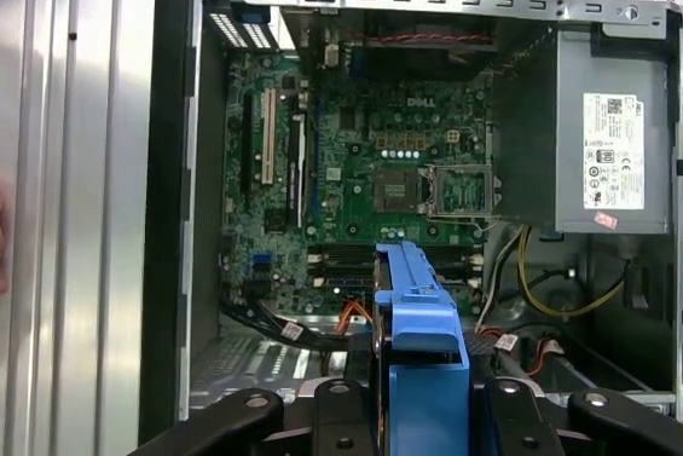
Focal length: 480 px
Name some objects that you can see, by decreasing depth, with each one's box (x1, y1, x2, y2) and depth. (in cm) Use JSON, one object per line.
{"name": "green motherboard", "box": [221, 53, 493, 314], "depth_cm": 44.9}
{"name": "gray power supply", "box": [494, 28, 671, 235], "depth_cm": 32.2}

